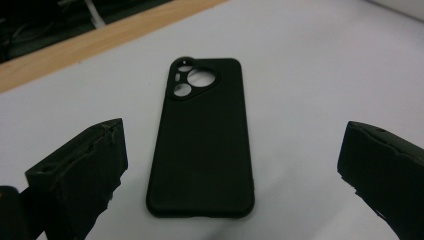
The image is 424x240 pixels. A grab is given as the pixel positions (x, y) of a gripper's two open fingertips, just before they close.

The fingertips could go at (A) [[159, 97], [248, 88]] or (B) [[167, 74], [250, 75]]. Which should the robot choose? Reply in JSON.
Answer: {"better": "A", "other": "off_balance"}

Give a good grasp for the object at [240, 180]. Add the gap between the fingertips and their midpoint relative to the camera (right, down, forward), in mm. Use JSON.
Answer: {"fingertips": [[154, 124], [253, 122]], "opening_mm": 90, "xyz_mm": [-7, 3, 198]}

